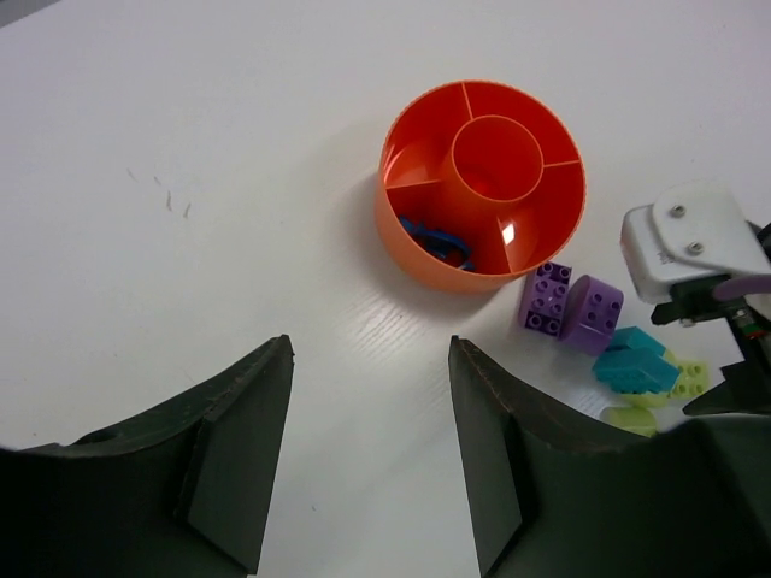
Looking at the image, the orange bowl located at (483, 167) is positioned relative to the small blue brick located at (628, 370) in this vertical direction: up.
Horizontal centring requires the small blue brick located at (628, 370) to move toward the left.
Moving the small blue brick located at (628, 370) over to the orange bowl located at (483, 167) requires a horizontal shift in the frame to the left.
